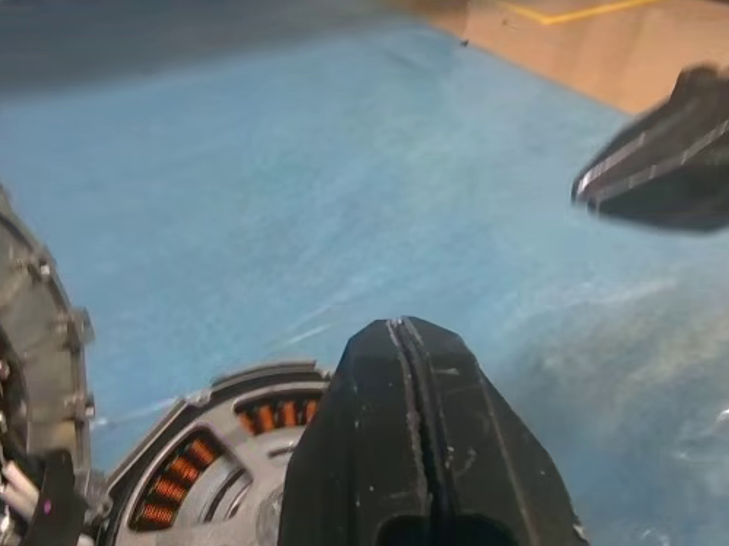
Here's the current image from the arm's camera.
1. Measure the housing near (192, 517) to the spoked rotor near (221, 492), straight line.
0.8 cm
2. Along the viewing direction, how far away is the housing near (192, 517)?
12.2 cm
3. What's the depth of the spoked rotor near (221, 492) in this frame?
12.7 cm
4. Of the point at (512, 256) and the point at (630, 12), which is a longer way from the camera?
the point at (630, 12)
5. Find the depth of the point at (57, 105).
33.5 cm
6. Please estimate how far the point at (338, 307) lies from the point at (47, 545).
14.2 cm
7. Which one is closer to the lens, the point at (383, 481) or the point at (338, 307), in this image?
the point at (383, 481)
